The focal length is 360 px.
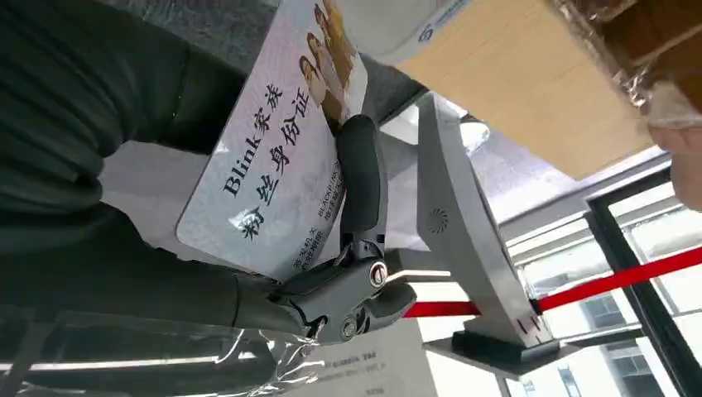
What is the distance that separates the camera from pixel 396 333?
3.231 m

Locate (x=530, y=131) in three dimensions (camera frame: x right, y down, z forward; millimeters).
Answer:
(193, -76, 384)

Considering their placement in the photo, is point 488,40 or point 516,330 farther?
point 516,330

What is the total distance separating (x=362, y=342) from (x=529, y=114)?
11.247ft

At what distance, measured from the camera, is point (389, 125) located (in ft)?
5.056

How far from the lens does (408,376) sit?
3.068 metres

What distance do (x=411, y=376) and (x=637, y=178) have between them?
2.462m

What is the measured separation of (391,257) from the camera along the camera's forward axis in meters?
3.389

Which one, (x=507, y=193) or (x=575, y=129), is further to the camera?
(x=507, y=193)

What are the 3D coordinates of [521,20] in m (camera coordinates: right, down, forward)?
(0.118, -0.126, 0.246)

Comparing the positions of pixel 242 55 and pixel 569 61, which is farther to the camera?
pixel 242 55

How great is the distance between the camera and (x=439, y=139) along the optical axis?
1375 mm

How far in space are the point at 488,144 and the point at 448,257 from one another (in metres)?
0.987

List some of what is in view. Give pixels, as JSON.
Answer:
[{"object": "pale printed card", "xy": [281, 157]}]

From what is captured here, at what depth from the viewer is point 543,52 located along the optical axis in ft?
0.918

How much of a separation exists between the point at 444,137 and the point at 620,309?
2979 mm

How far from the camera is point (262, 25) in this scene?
3.426 ft

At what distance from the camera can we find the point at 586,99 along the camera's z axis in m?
0.350
